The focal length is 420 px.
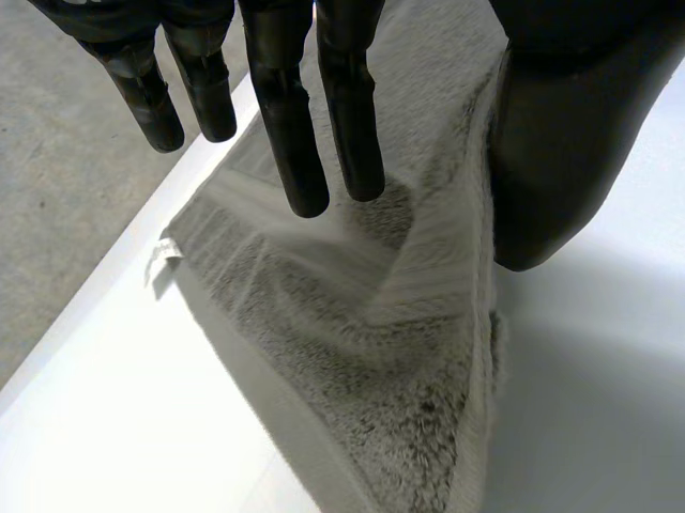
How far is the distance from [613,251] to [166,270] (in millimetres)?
338

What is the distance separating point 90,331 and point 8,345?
0.739ft

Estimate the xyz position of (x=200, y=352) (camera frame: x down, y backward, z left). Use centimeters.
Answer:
(5.4, -24.5, 8.4)

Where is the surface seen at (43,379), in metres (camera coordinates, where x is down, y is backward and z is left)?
(0.129, -0.447, 0.323)

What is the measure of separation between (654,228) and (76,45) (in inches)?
26.57

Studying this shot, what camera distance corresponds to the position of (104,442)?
0.270 metres

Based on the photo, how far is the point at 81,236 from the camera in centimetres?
58.5

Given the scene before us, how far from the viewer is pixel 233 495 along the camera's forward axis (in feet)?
0.551

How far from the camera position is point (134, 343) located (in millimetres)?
329

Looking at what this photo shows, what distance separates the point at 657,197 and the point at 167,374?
0.263 meters

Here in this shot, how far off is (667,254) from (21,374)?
66.1 cm

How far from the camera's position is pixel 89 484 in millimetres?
254

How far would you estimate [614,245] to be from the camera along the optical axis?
127mm

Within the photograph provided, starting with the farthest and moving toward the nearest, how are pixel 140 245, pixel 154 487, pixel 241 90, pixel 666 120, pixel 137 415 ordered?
pixel 241 90
pixel 140 245
pixel 137 415
pixel 154 487
pixel 666 120

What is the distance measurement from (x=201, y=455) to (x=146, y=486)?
4.4 cm

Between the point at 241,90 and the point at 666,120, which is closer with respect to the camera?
the point at 666,120

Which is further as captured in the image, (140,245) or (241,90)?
(241,90)

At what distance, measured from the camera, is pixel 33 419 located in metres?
0.395

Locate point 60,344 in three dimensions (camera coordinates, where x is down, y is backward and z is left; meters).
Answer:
(0.098, -0.483, 0.329)

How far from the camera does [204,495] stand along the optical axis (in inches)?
7.03

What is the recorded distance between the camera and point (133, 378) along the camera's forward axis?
29.3 cm

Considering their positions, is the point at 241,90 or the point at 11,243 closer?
the point at 11,243

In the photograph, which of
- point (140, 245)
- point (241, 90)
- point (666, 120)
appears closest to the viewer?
point (666, 120)
